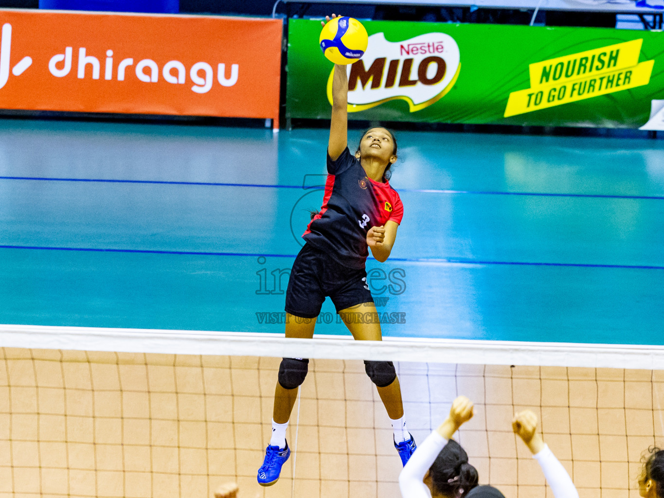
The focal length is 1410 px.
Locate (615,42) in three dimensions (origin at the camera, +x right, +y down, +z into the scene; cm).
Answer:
(486, -354, 2429)

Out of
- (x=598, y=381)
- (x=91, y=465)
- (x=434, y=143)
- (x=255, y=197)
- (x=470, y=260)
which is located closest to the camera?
(x=91, y=465)

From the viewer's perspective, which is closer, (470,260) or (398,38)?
(470,260)

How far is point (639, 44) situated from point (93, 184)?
36.5ft

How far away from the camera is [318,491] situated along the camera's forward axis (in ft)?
23.3

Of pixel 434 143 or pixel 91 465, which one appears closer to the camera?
pixel 91 465

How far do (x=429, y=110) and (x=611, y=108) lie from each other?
3183 millimetres

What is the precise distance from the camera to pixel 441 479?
502 centimetres

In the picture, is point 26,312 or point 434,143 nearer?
point 26,312

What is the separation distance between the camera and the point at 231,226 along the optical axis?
48.4ft

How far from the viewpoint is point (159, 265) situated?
12631mm

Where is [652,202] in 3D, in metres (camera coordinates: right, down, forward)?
(3.91, -0.57, 17.25)

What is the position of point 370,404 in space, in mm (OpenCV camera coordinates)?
(233, 941, 8571)

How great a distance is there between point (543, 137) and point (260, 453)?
1876 cm

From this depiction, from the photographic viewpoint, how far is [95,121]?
84.8ft

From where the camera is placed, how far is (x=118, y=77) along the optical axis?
2431 centimetres

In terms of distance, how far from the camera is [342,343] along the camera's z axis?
5.91 metres

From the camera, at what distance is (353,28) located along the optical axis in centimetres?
700

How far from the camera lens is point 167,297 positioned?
11343 mm

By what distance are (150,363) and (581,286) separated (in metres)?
4.69

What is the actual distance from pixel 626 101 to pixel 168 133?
26.1 ft

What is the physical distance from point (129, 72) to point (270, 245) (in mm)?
11453

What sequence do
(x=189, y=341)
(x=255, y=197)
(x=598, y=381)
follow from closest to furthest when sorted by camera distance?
(x=189, y=341), (x=598, y=381), (x=255, y=197)
